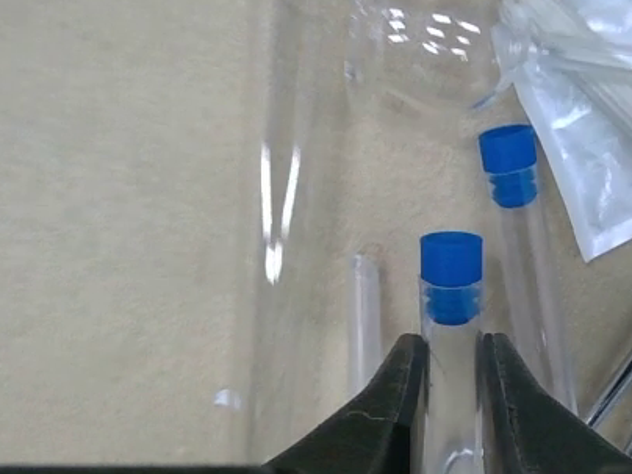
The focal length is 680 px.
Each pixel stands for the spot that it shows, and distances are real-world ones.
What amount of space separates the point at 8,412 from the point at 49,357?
2.2cm

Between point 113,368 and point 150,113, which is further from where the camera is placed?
point 113,368

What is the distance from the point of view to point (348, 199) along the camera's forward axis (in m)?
0.167

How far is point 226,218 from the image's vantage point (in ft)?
0.568

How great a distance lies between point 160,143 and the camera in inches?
6.69

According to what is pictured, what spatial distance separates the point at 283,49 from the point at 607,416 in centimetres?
12.6

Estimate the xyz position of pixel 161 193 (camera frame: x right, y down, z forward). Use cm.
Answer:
(-3.5, -1.0, 17.3)

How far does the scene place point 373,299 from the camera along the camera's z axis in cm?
17.3

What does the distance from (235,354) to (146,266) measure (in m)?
0.031

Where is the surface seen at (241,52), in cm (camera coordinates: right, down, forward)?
(-1.5, -4.1, 16.0)

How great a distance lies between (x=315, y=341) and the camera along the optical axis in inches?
7.07

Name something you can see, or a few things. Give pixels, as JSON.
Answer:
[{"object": "thin clear rod", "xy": [366, 315]}, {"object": "wide clear cylinder", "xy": [294, 205]}, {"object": "clear blue-capped tube", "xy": [451, 276]}]

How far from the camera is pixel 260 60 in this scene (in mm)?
160

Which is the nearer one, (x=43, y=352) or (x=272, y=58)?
(x=272, y=58)

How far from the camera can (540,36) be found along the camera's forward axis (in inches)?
5.70

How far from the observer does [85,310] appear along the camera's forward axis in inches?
7.34

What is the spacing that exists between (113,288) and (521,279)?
0.102 m
